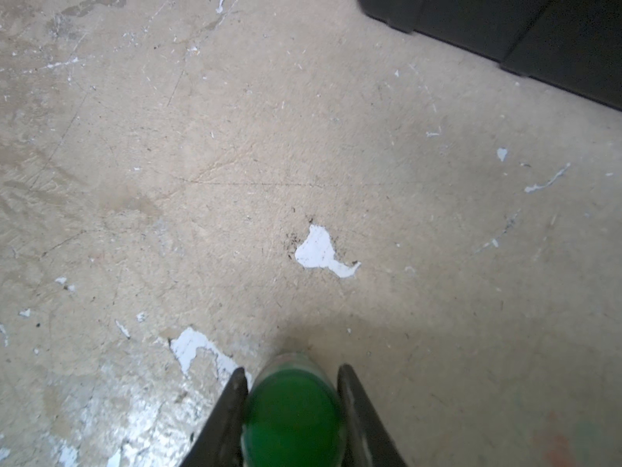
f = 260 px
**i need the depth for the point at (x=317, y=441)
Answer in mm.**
It's roughly 75 mm from the lens.

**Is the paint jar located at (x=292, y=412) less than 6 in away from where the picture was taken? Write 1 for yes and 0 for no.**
1

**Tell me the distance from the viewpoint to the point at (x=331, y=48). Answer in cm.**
Estimated at 16.5 cm.

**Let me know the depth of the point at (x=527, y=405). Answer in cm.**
11.8 cm or so.

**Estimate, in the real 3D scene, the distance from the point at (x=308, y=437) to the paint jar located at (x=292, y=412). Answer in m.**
Best guess: 0.007 m.

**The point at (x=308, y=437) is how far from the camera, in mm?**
Roughly 75 mm.

